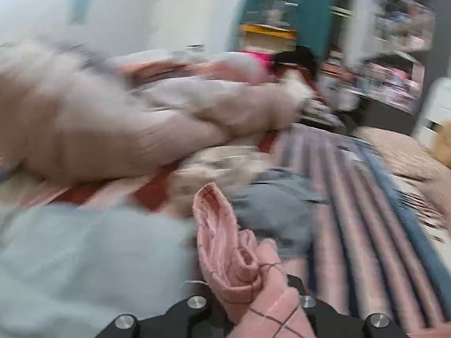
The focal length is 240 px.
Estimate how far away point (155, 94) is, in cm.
55.8
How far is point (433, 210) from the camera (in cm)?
63.3
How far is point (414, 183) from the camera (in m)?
0.818
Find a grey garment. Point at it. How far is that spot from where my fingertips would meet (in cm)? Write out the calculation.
Where the fingertips would meet: at (250, 256), depth: about 13.1 cm
Grey garment: at (275, 206), depth: about 37.6 cm
Forward = object depth - fingertip depth = 37.6 - 13.1 = 24.5 cm
Right of the fingertips: about 3.9 cm
Down from the fingertips: about -1.5 cm
Straight-line distance = sqrt(forward^2 + right^2 + down^2) = sqrt(24.5^2 + 3.9^2 + (-1.5)^2) = 24.9 cm
